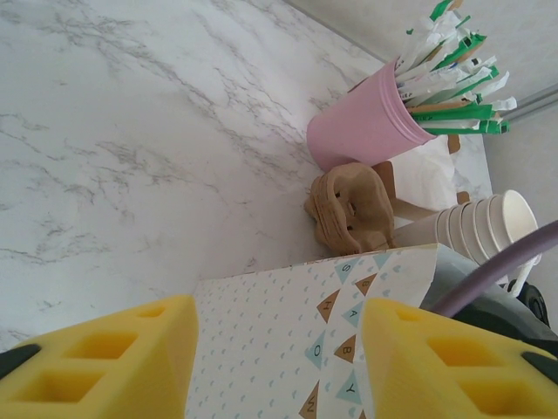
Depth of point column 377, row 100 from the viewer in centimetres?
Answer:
Estimated at 39.3 cm.
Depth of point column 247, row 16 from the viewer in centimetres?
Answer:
Estimated at 49.4 cm.
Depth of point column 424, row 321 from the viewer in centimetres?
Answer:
Estimated at 7.5 cm.
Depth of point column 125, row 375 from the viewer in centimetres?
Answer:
Estimated at 5.6 cm.
